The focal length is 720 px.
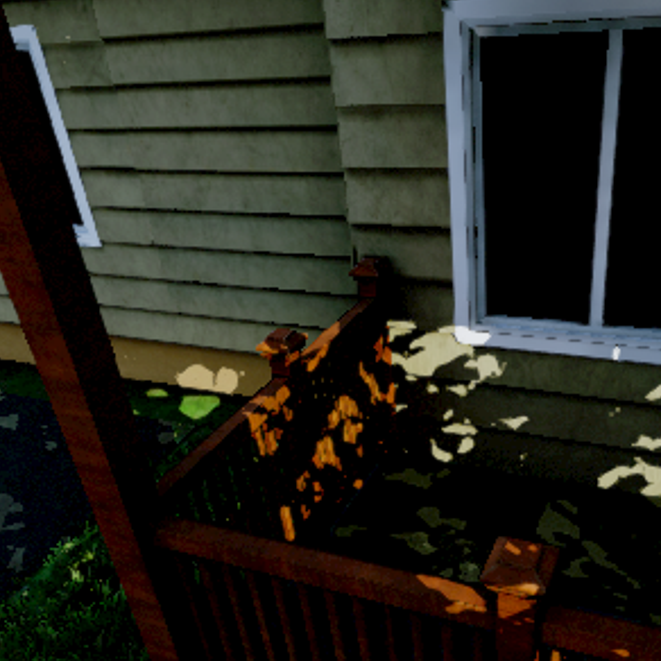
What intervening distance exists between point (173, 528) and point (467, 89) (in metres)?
2.01

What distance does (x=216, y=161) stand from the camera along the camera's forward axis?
15.6 feet

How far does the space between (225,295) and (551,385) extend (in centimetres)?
263

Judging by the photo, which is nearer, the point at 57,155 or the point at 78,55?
the point at 78,55

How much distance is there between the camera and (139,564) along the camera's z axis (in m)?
2.09

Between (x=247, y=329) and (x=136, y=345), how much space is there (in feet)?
3.68

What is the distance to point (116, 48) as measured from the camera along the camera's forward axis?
4.77 metres

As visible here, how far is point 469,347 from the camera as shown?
11.2ft

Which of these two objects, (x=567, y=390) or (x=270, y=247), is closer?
(x=567, y=390)

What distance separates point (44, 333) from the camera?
182 cm

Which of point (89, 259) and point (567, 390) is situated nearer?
point (567, 390)

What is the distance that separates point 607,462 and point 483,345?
0.82 meters

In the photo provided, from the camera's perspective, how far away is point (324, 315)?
4855 millimetres

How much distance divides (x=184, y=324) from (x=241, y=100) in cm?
172

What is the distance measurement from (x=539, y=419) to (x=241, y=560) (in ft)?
6.33

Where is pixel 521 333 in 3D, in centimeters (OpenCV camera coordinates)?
(88, 3, 325)

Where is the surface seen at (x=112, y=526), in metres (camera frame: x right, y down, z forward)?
(-0.61, 0.56, 2.06)

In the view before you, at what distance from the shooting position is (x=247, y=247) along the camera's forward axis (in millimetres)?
4917

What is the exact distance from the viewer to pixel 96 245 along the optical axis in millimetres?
5548

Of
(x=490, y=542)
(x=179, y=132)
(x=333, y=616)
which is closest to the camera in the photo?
(x=333, y=616)

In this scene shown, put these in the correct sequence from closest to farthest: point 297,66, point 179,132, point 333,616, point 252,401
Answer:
1. point 333,616
2. point 252,401
3. point 297,66
4. point 179,132

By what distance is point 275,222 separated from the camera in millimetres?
4751

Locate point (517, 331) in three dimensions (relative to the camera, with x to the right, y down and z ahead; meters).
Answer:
(0.86, 0.02, 3.26)
